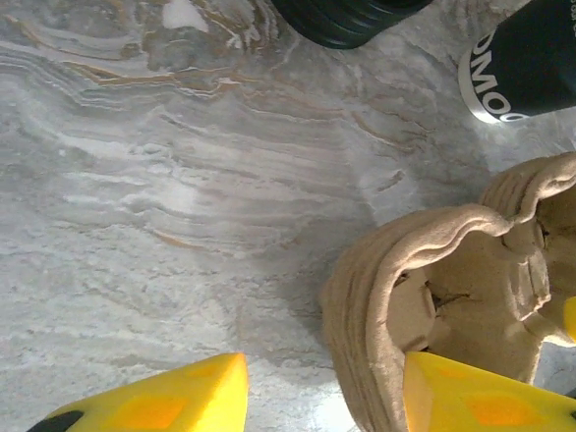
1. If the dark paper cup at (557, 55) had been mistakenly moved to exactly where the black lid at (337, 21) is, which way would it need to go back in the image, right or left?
right
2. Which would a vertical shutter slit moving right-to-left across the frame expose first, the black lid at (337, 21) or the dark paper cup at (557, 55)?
the dark paper cup
